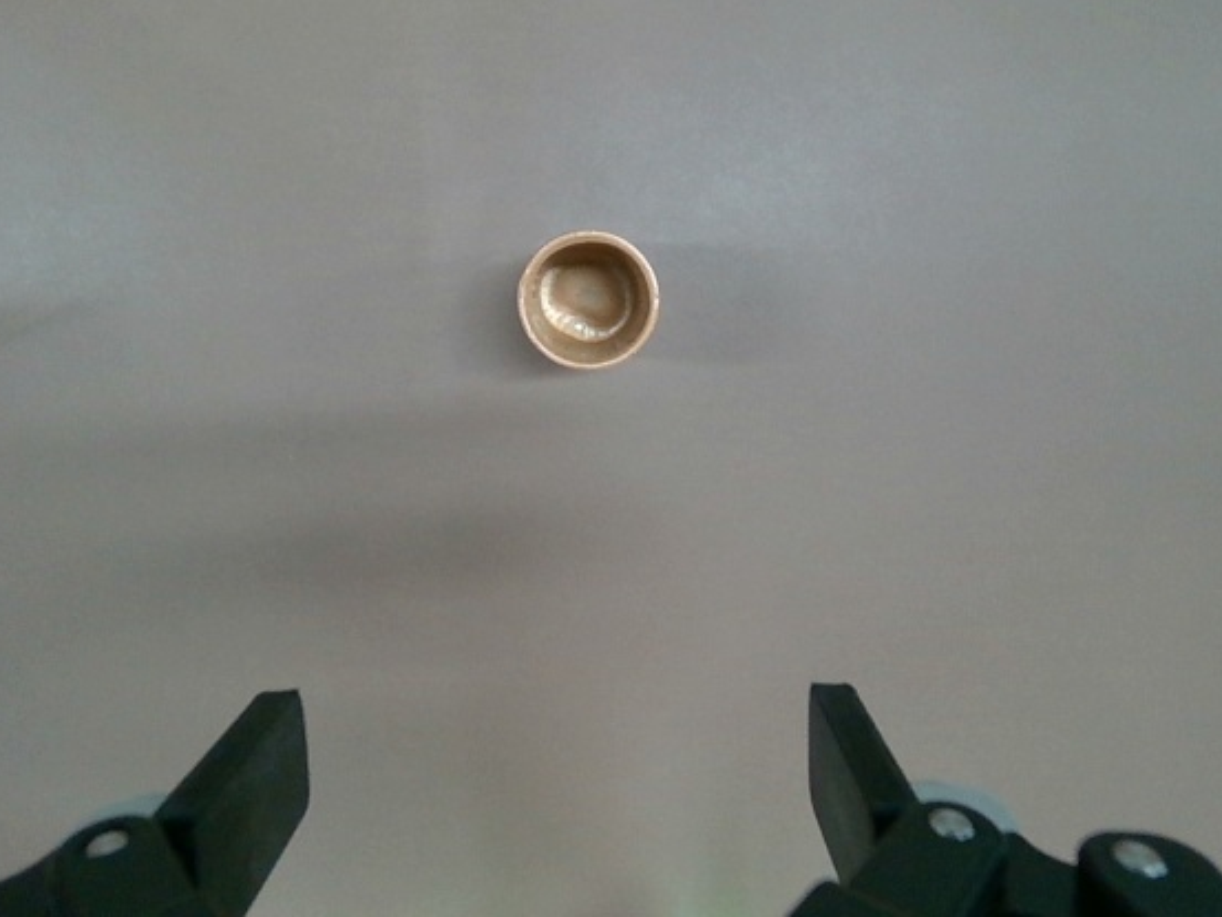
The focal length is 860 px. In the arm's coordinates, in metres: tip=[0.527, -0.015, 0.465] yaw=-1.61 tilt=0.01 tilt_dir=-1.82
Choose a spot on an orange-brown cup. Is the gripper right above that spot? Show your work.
Orange-brown cup: pixel (588, 292)
Spot straight below the gripper: (590, 397)
Offset right in the picture ≈ 0.000 m
Offset up in the picture ≈ 0.077 m
Picture right, in the arm's axes = (cos(yaw), sin(yaw)) = (cos(-1.61), sin(-1.61)) = (-0.039, -0.999)
Picture up, in the arm's axes = (-sin(yaw), cos(yaw)) = (0.999, -0.039)
Move = offset right × picture right + offset up × picture up = 0.000 × (-0.039, -0.999) + 0.077 × (0.999, -0.039) = (0.077, -0.003) m
New position = tip + move = (0.527, -0.015) + (0.077, -0.003) = (0.604, -0.018) m
Distance to move = √(0.077² + (-0.003)²) = 0.077 m
Lined up (within 0.02 m)? 0.077 ≥ 0.02, so no
